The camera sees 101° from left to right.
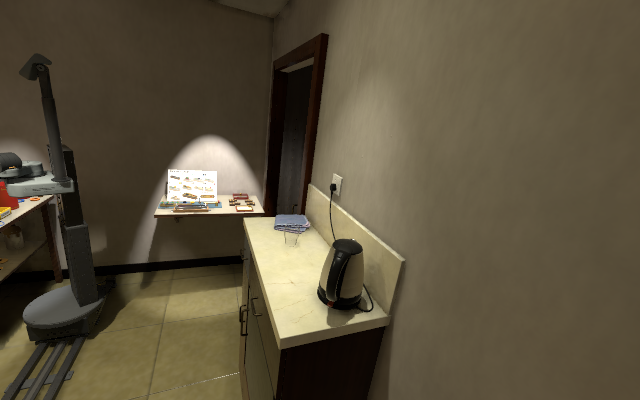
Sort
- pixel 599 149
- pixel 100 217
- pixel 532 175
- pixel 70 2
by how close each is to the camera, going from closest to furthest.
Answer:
pixel 599 149
pixel 532 175
pixel 70 2
pixel 100 217

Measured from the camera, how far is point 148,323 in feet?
6.978

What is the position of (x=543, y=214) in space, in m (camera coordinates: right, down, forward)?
(0.406, 0.026, 0.479)

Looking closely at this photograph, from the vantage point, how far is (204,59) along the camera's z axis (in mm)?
2325

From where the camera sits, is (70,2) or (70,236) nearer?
(70,236)

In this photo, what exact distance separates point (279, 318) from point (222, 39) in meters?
2.456

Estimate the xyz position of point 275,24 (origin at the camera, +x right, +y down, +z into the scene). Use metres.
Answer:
(-0.402, -1.585, 2.381)

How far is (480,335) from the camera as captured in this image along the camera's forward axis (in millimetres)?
590

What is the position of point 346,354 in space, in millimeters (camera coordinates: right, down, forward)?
(88, 513, 875)

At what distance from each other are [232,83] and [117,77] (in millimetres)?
895

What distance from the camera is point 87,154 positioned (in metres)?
2.241

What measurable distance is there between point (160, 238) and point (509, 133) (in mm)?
2991

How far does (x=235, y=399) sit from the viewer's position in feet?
5.467

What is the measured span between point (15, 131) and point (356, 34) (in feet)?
8.771

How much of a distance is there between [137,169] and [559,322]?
2.900 meters

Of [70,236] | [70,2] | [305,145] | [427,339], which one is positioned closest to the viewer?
[427,339]

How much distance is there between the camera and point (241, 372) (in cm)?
164.3

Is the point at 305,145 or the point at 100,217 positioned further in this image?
the point at 100,217

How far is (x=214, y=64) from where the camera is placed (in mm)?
2365

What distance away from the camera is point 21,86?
77.26 inches

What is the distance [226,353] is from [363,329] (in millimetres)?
1575

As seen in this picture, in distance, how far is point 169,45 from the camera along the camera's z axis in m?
2.204

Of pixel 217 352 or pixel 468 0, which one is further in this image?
pixel 217 352
